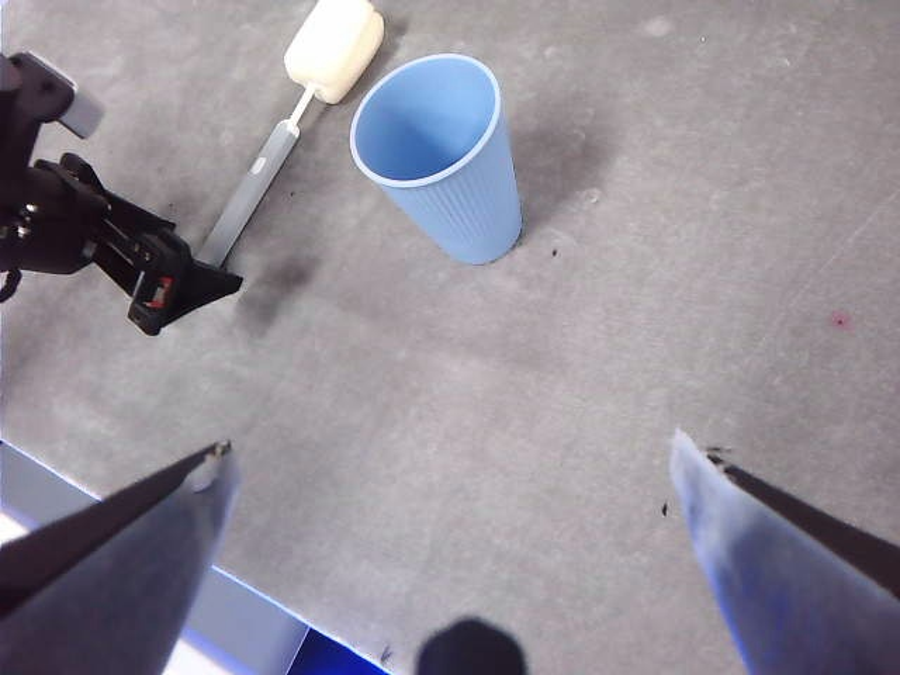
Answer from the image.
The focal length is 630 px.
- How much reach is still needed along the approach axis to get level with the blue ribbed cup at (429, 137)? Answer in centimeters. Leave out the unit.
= 28.4
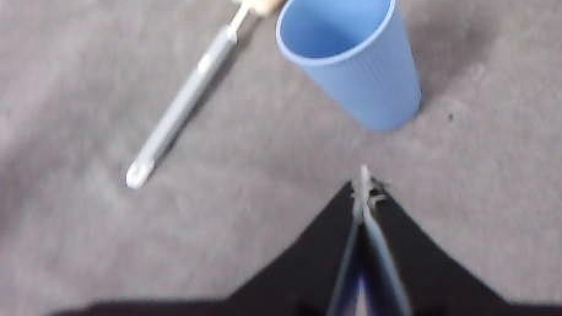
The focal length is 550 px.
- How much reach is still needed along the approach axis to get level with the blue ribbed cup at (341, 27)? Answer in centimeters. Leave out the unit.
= 28.1
